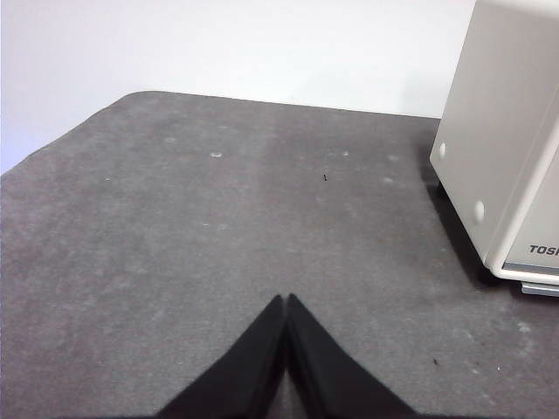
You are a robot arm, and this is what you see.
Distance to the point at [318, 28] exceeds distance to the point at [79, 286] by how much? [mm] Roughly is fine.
344
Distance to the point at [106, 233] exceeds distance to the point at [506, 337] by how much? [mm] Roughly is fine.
66
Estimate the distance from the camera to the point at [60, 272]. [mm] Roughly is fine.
304
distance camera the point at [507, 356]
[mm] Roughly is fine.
269
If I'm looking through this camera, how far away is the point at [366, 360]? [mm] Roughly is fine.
257
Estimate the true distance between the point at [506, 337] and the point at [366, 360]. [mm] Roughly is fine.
108
